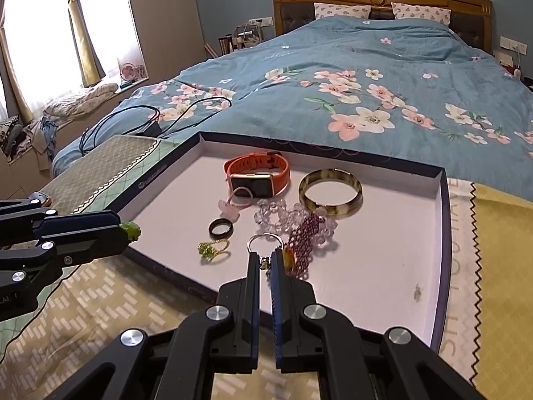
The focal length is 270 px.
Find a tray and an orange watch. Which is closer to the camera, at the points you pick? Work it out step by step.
Tray: at (383, 267), depth ≈ 19.0 cm
Orange watch: at (264, 184), depth ≈ 26.2 cm
Compare the depths: 19.0 < 26.2
Answer: tray
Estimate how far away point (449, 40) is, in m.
1.186
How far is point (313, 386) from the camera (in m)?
0.132
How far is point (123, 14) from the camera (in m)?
1.835
